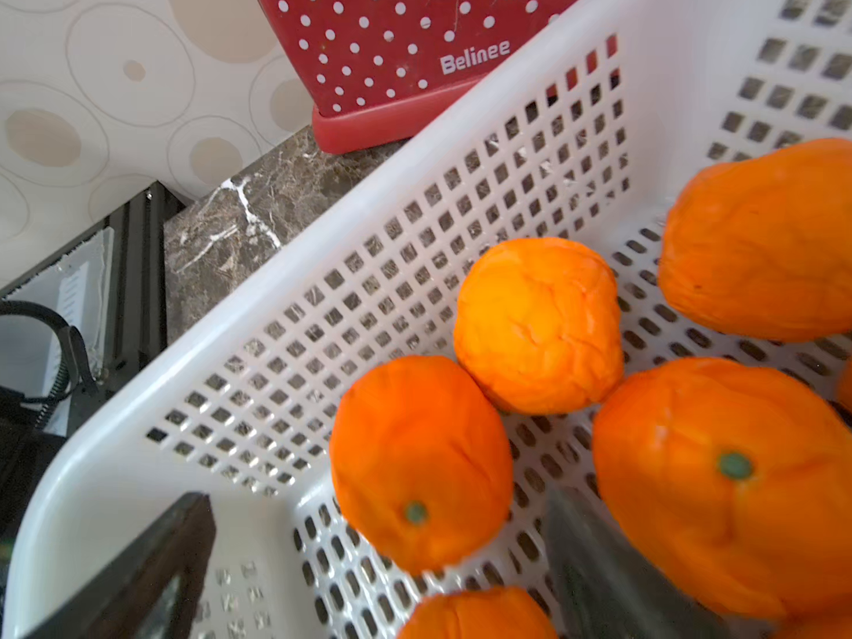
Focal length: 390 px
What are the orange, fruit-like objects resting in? The orange, fruit-like objects are resting in a white plastic basket.
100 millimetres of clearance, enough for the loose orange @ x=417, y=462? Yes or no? yes
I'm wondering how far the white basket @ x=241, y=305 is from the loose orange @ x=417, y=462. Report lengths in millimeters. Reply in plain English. About 81 millimetres, straight-line.
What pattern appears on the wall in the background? Circles and rounded beige spots
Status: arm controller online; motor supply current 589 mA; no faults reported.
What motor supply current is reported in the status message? The reported motor supply current is 589 mA.
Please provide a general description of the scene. Several wrinkled, orange, fruit-like objects rest inside a perforated white plastic basket, with two dark gripper fingers visible at the lower edge of the view. Behind the basket are a red container with white dots, a brown marbled surface and a wall decorated with circles. Some dark equipment with a cable appears at the left.
